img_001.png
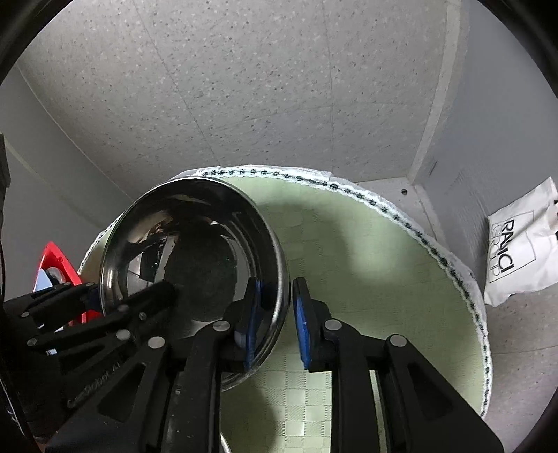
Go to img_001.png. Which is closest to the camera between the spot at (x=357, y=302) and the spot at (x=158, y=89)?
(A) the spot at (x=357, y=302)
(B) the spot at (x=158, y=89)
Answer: A
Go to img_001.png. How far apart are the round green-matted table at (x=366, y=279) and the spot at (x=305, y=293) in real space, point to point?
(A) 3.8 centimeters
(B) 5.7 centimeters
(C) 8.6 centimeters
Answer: C
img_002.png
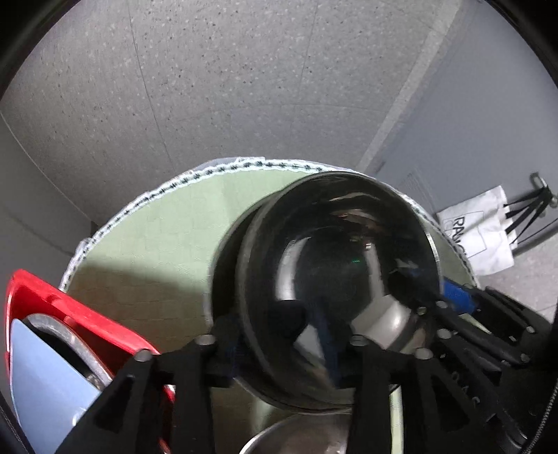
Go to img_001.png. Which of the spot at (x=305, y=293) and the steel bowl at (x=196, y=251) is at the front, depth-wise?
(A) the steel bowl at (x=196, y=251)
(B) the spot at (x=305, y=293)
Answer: B
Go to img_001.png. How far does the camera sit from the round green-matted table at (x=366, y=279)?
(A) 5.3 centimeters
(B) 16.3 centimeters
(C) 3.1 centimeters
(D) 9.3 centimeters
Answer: B
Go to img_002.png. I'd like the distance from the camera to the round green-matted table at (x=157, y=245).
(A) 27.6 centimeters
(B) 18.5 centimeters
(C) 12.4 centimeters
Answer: B
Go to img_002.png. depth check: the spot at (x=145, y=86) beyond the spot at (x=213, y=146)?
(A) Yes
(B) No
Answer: B
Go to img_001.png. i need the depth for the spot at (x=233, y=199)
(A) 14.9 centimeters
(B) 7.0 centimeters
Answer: A
